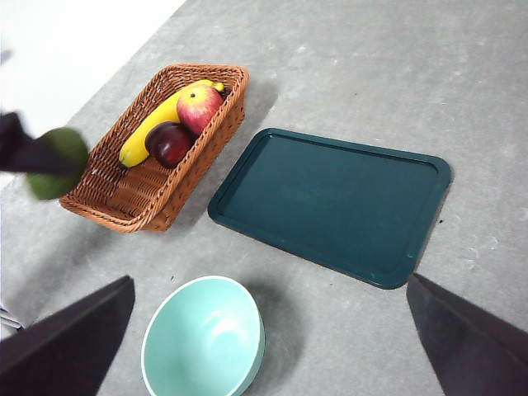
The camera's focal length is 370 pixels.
What's the sideways correction so the jaws line up with the dark tray located at (330, 203)? In centimetres, please. Answer in JSON. Use signs: + is right. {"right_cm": 7.0}
How far forward along the tool axis does the avocado located at (73, 147) sit relative to the gripper's fingertips? In centimetres, please. Answer in JSON. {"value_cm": 28.5}
Along the approach axis only, how far from the fingertips to the dark tray located at (330, 203)? In centimetres, please. Answer in JSON. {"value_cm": 29.9}
Estimate the sideways and vertical offset of the teal bowl located at (203, 338) from the gripper's line of sight. In centimetres, please. Answer in JSON. Count right and up as positive. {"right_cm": -7.1, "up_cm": -20.8}
